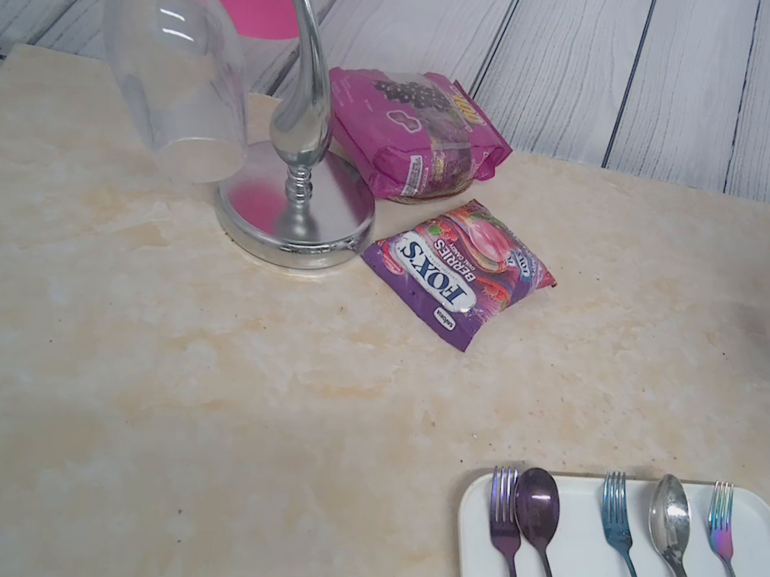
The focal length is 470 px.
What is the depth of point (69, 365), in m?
0.316
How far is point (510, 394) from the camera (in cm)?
40.8
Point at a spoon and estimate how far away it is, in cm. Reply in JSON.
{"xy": [538, 491], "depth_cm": 34.2}
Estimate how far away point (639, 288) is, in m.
0.534
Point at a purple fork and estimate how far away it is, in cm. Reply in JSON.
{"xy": [505, 537], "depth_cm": 33.3}
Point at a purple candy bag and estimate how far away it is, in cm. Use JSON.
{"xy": [422, 144], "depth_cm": 43.4}
